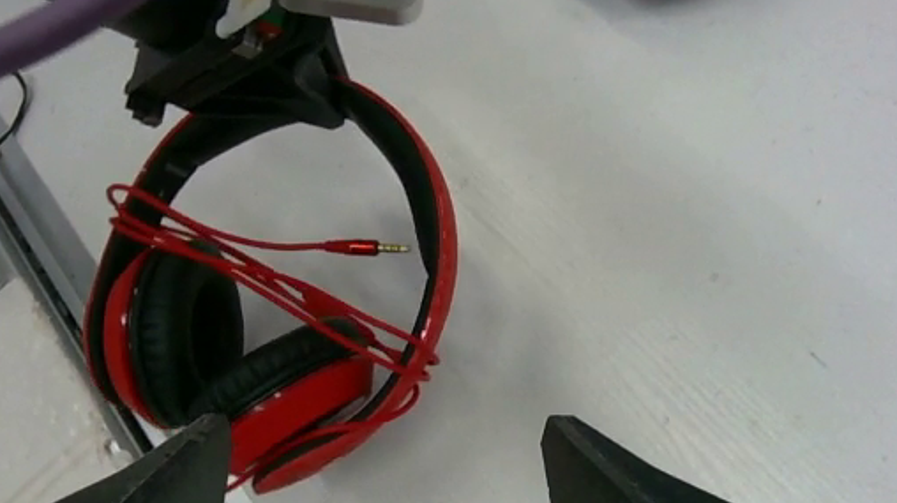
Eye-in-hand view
Question: would 21 cm of forward travel leave the gripper short of the headphones seen at (165,329)
Answer: No.

